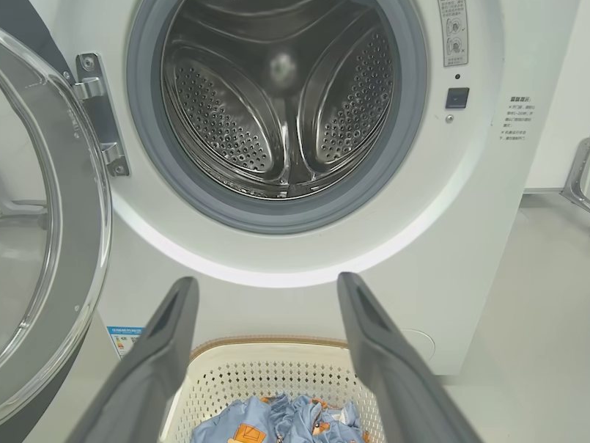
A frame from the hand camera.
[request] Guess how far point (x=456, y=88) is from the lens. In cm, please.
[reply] about 41.8 cm
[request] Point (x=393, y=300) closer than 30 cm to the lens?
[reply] no
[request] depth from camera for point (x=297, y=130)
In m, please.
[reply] about 0.467 m
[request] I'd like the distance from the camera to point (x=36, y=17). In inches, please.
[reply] about 12.1 in
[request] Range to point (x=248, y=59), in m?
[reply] about 0.423 m
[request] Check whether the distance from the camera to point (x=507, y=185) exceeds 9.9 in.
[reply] yes
